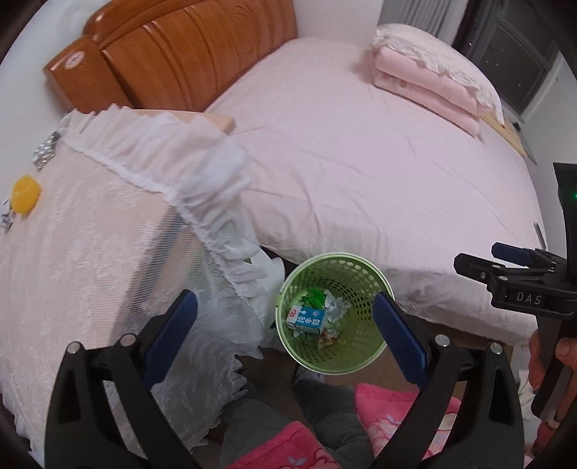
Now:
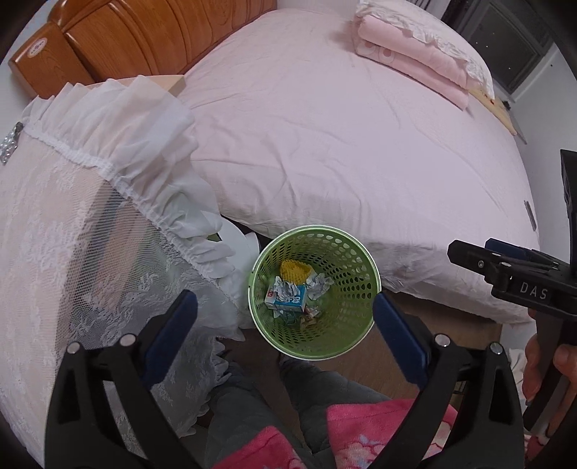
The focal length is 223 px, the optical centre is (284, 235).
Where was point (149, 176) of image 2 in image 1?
[207, 206]
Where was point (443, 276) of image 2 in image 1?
[453, 300]
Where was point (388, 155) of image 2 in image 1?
[404, 187]
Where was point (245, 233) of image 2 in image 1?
[272, 258]
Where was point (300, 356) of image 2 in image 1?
[319, 370]
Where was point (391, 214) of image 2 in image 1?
[406, 242]
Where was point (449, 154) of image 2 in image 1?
[461, 183]
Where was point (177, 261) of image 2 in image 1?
[219, 280]
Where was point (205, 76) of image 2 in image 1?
[234, 106]
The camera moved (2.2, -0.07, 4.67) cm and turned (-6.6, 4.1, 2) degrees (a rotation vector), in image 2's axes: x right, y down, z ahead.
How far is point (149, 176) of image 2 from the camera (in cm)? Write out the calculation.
In image 1: (207, 206)
Lens distortion: too large to triangulate
Depth ≈ 16.6 cm
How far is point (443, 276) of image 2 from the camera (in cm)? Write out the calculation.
In image 1: (453, 300)
Lens distortion: too large to triangulate
Depth ≈ 51.4 cm
